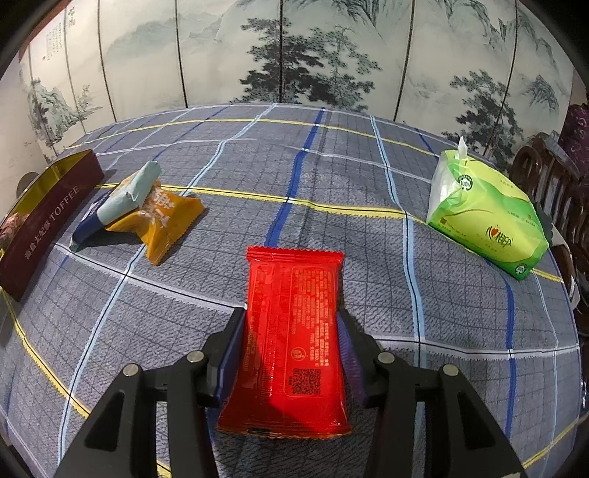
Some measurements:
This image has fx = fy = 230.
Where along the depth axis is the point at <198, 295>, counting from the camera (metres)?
approximately 0.134 m
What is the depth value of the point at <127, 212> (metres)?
approximately 0.136 m
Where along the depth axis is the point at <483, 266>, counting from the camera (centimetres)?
approximately 14.5 cm
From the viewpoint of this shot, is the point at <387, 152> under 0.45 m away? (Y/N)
Y
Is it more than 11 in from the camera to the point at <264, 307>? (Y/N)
N
